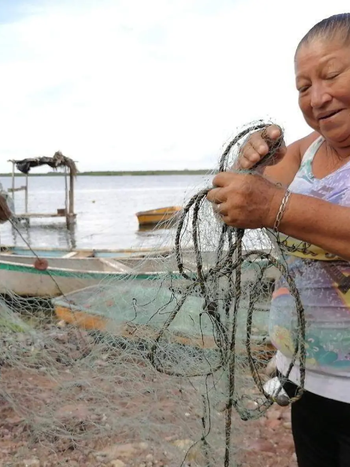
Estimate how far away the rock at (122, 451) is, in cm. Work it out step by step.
Edge pixels: (95, 453), (148, 448)
True span ~ 31.2 cm
Apparent span = sqrt((148 - 95)**2 + (453 - 448)**2) = 53 px
Focal length ~ 500 px
Distance from the camera = focal length * true span / apparent span = 500 * 31.2 / 53 = 294.3 cm
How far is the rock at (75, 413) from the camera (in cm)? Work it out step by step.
Edge pixels: (54, 414), (91, 412)
True span ~ 24.3 cm
Apparent span = sqrt((91 - 54)**2 + (414 - 412)**2) = 37 px
Distance from the camera = focal length * true span / apparent span = 500 * 24.3 / 37 = 328.4 cm
